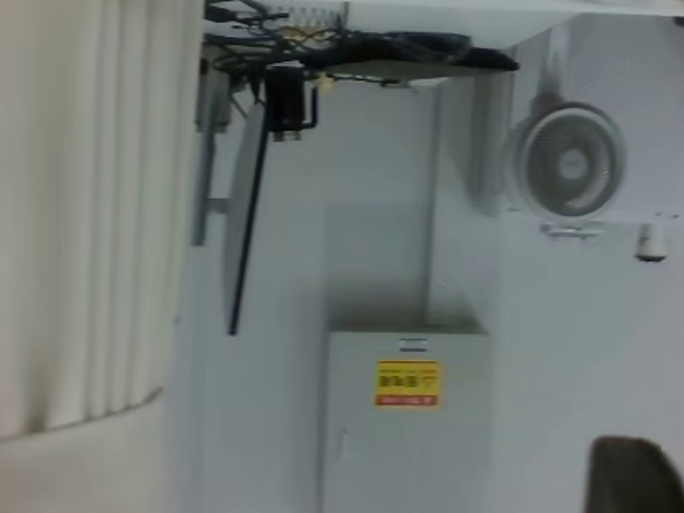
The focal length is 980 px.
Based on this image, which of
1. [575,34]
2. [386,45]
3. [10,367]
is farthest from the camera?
[575,34]

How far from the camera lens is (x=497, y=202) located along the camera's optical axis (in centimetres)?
210.6

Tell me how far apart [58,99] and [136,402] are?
218 millimetres

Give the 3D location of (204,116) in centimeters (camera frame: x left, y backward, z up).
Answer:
(20.4, -144.6, 20.6)

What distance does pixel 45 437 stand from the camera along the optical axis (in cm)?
64.0

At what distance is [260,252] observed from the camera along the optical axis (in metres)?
2.13

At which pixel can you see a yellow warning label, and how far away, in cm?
(407, 383), 213.1 cm

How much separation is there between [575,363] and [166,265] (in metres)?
1.61

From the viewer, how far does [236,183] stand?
1.34 meters

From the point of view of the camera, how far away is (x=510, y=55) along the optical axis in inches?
50.13

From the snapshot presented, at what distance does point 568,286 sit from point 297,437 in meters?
0.68

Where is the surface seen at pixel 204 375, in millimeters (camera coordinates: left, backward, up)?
(303, -2160, -261)

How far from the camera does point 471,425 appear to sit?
7.058 ft

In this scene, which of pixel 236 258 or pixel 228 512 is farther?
pixel 228 512

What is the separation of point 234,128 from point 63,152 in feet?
2.93

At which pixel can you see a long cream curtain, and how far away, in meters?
(45, 247), 0.619 meters

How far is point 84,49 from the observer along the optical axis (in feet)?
1.97

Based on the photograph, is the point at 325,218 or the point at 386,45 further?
the point at 325,218

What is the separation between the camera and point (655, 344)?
215.4cm

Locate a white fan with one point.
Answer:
(570, 163)

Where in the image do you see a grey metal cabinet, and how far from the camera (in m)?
(404,442), 2.151 m
